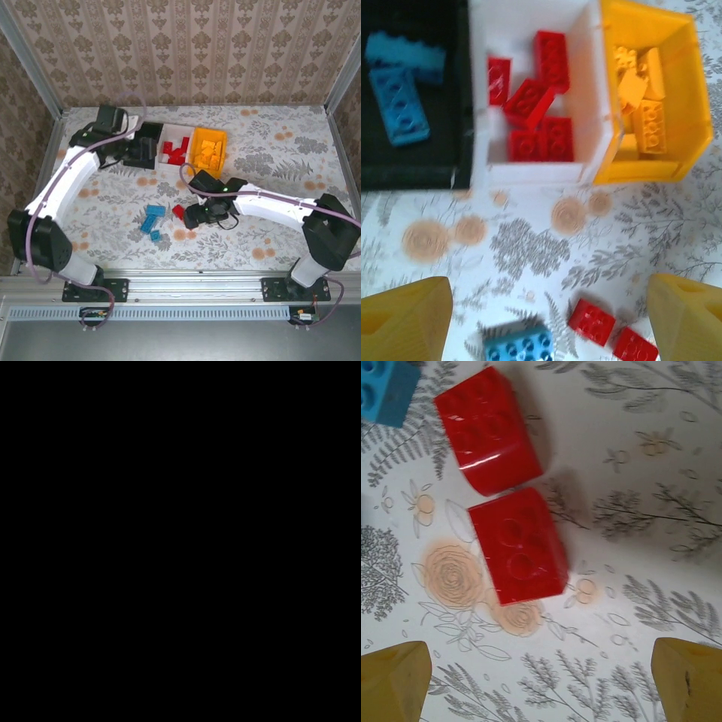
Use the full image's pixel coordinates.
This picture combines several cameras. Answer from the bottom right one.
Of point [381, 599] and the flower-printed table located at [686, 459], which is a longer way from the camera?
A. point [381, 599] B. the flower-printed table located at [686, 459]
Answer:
A
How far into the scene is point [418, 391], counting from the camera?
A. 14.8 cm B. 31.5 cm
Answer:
A
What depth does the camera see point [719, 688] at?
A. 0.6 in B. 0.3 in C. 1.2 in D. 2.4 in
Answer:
D
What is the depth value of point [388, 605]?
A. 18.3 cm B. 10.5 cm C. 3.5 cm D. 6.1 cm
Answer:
A
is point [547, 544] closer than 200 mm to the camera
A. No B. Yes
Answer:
B
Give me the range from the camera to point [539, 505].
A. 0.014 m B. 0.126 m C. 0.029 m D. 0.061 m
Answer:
B
